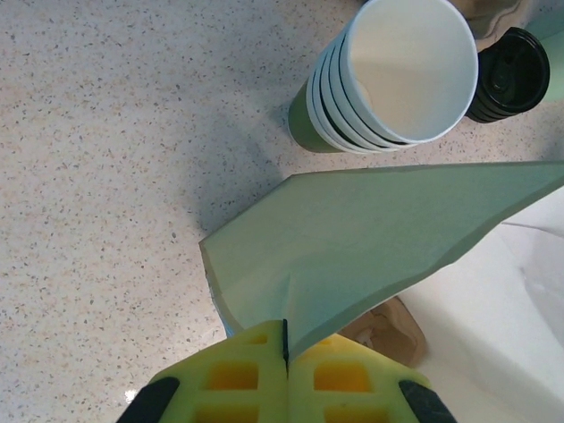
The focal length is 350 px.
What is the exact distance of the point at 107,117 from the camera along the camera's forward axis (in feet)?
1.036

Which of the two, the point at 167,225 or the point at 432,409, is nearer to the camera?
the point at 432,409

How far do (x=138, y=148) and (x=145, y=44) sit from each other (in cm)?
9.7

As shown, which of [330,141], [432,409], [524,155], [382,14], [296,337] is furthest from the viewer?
[524,155]

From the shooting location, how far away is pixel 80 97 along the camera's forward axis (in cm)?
30.9

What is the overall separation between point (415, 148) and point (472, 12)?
14.1 centimetres

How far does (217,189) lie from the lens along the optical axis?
0.344 m

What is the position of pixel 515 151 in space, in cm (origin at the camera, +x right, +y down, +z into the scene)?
(29.6, -7.6, 43.6)

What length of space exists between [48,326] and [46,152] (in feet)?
0.512

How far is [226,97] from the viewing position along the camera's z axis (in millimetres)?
342

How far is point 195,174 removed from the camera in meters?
0.338

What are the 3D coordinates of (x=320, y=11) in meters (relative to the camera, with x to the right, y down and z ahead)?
(0.040, -0.210, 0.362)

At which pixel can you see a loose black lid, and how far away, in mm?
[511,74], 376 mm

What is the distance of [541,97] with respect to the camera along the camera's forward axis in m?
0.365

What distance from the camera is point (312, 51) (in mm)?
362

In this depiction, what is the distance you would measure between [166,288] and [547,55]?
1.608 ft

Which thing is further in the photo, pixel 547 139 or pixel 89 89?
pixel 547 139

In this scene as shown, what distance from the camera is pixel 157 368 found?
1.105 feet
